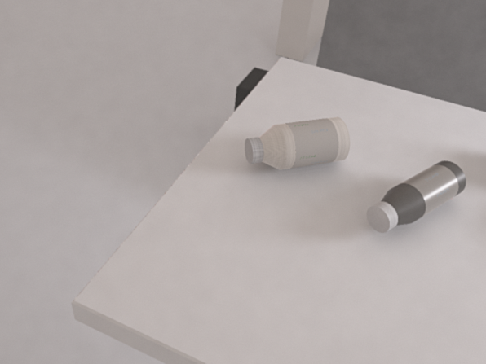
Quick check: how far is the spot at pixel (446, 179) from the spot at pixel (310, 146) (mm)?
152
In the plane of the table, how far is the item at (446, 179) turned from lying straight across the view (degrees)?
38
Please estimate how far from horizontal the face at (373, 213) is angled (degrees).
90
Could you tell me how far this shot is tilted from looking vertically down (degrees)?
49
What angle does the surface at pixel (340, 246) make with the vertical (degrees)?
90
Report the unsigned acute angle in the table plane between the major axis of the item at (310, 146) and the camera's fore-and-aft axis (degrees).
67
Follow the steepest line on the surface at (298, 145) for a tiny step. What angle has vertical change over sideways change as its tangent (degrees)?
53
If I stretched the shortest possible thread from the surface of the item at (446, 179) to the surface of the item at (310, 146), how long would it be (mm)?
71
